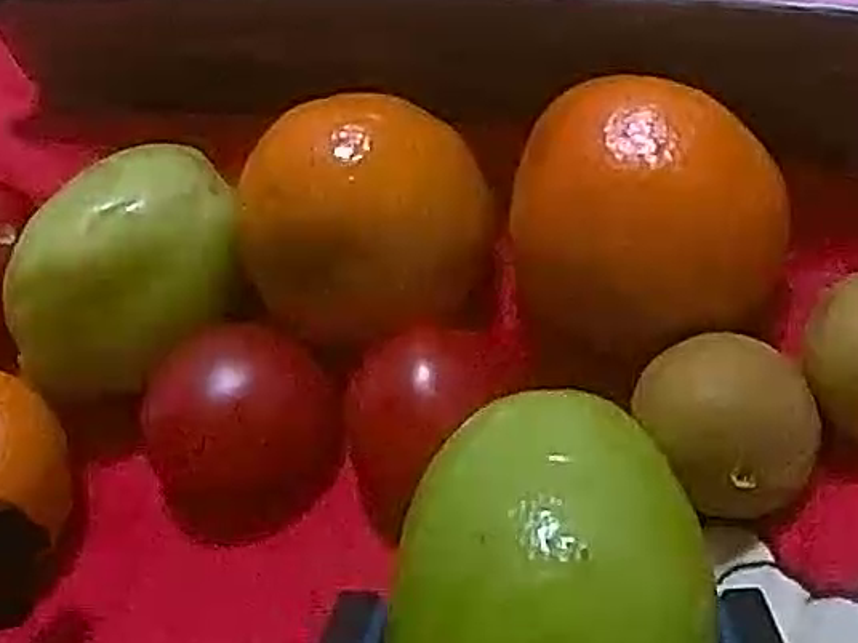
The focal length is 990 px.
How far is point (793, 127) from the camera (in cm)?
15.0
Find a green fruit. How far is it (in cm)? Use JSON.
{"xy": [549, 607], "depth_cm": 10.0}
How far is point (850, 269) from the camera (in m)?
0.147
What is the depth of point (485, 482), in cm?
11.0
